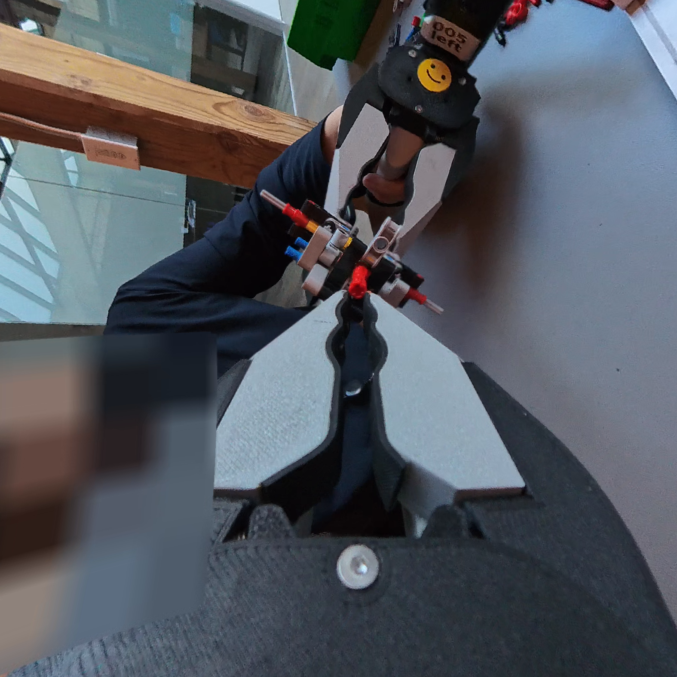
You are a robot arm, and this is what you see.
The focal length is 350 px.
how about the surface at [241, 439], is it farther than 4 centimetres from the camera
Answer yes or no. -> Yes
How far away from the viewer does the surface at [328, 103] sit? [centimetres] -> Roughly 254.0 centimetres
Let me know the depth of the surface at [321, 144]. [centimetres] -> Roughly 38.3 centimetres
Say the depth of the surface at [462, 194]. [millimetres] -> Roughly 306 millimetres
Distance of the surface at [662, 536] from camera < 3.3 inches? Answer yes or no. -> No
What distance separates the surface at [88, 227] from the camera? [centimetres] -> Roughly 387.0 centimetres
